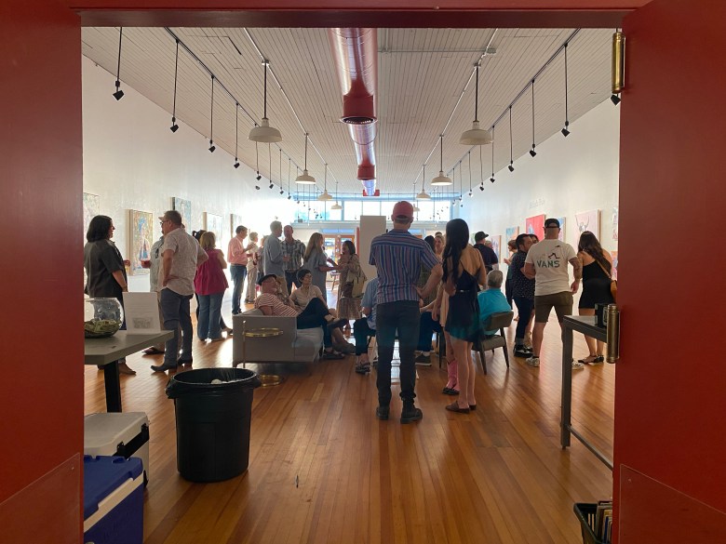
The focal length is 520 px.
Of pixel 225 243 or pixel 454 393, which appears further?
pixel 225 243

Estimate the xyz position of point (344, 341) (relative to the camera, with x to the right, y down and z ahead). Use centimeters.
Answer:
(-22, 84, 628)

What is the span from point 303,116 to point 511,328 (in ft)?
18.9

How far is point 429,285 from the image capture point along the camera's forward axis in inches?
149

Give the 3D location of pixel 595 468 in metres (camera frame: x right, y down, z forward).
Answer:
(1.36, 1.15, 3.04)

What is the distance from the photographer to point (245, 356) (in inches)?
201

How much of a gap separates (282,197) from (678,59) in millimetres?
22731

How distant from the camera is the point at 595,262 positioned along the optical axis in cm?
563

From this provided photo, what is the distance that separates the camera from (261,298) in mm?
5395

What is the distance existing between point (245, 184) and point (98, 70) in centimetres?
914

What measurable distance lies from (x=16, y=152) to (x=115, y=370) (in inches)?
83.1

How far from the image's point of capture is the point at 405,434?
3.62 meters

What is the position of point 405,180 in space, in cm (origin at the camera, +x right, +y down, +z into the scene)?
(162, -348, 1989)

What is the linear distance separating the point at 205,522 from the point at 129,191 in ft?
23.5

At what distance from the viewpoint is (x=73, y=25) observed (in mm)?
1464

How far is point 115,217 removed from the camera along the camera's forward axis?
7.96m

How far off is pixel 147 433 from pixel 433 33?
556 centimetres

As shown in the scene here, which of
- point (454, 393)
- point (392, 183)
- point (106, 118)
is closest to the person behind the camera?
point (454, 393)

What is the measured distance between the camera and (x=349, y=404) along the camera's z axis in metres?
4.34

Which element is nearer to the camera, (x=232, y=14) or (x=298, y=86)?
(x=232, y=14)

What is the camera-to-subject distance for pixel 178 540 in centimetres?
224

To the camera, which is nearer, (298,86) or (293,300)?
(293,300)

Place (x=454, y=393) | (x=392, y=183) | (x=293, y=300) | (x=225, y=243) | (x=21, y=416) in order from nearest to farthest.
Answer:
(x=21, y=416) < (x=454, y=393) < (x=293, y=300) < (x=225, y=243) < (x=392, y=183)
